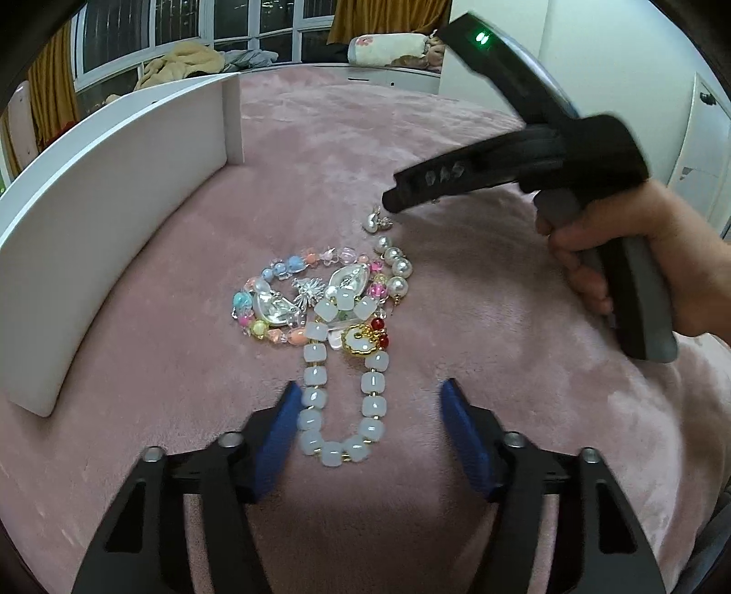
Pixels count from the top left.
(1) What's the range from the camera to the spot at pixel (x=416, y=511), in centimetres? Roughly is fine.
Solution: 8
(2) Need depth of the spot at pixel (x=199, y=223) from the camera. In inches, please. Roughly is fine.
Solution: 7
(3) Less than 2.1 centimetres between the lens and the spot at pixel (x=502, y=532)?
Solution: no
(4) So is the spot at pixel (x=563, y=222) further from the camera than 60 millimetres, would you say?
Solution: yes
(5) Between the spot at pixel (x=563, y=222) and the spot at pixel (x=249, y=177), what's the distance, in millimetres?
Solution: 237
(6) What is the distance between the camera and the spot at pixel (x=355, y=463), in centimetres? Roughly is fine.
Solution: 10
